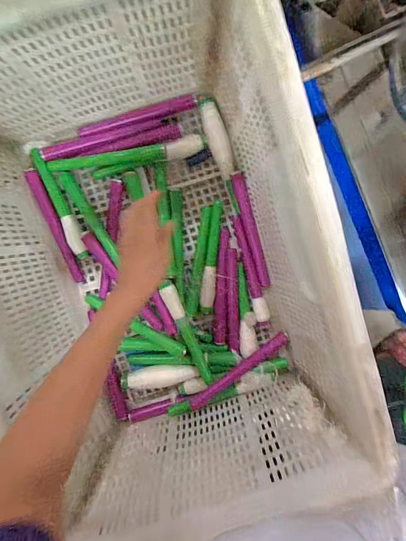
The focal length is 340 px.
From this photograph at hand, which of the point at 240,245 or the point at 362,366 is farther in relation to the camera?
the point at 240,245

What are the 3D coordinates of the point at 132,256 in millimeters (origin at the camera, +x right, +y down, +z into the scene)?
(-84, -17, 411)

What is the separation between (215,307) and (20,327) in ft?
0.99

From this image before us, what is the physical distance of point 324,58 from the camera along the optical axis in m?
0.81

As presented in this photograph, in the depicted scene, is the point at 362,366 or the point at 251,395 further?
the point at 251,395

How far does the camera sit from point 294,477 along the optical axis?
40.0 centimetres

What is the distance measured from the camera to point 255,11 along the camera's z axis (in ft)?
1.03

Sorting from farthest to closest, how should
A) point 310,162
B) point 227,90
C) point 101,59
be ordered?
1. point 227,90
2. point 101,59
3. point 310,162

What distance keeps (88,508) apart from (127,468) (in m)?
0.08

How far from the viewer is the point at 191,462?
1.604ft

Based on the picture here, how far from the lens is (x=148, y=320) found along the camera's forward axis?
0.61 metres

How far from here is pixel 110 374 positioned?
618mm

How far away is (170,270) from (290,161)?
304 millimetres

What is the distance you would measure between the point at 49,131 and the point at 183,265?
304 millimetres

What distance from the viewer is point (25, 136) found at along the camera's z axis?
1.798 ft

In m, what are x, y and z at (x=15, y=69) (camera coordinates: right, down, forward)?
(-0.218, -0.234, 0.406)

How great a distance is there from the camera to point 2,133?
51.3 centimetres

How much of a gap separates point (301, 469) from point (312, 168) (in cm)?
34.9

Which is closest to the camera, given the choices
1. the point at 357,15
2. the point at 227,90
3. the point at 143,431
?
the point at 227,90

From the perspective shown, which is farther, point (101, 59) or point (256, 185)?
point (256, 185)

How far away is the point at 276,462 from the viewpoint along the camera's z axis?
428 millimetres

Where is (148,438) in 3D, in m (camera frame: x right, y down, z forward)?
(-0.088, 0.275, 0.557)

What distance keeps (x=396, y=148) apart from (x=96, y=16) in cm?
85.6
